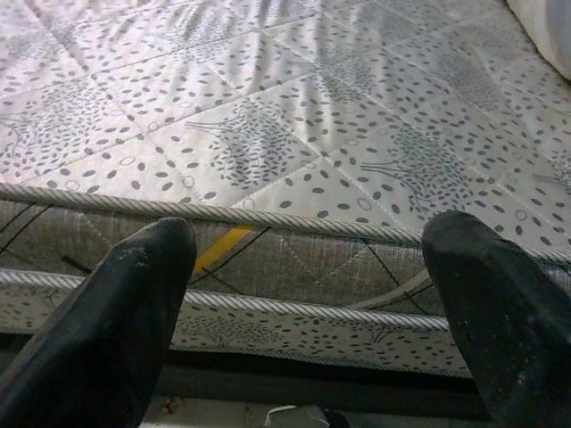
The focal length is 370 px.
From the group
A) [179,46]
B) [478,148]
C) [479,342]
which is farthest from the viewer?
[179,46]

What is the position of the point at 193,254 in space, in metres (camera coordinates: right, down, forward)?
(-0.027, 0.012, 0.104)

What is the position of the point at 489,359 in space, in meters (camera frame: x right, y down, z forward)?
(0.039, 0.028, 0.071)

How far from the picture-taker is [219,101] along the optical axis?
321 mm

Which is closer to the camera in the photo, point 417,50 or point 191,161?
point 191,161

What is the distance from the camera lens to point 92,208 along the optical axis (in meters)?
0.242

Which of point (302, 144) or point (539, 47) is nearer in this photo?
point (302, 144)

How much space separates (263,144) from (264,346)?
0.638ft

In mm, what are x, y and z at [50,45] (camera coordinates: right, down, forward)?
(-232, -165, 354)

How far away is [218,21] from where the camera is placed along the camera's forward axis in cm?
41.3

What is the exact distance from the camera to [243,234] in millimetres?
246

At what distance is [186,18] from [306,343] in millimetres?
376

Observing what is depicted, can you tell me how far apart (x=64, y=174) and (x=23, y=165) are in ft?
0.101

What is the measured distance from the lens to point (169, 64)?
1.147 feet

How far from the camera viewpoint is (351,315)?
0.905ft

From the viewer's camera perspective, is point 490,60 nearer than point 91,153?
No

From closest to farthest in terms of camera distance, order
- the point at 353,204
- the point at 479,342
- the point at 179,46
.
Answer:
1. the point at 479,342
2. the point at 353,204
3. the point at 179,46

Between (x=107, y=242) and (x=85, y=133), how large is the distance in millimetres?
94

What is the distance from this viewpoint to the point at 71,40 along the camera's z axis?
361mm

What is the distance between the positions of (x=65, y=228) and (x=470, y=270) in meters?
0.252

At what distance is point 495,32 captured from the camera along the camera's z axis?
0.490m

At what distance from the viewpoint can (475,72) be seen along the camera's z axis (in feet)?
1.358

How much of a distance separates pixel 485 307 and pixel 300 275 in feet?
0.627
